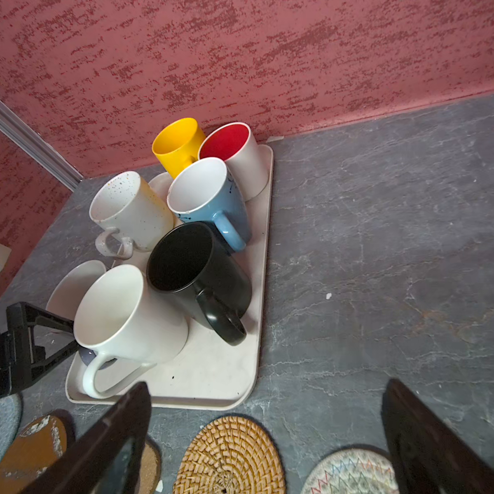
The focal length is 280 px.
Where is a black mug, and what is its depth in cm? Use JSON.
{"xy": [214, 275], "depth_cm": 27.2}
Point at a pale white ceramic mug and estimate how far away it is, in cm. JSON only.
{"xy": [131, 215], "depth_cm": 38.8}
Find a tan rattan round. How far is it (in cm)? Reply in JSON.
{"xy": [230, 460], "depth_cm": 25.1}
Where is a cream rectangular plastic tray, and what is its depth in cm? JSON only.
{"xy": [208, 378], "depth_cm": 30.3}
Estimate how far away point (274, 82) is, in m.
0.450
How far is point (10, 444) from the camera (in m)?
0.359
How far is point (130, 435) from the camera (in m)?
0.081
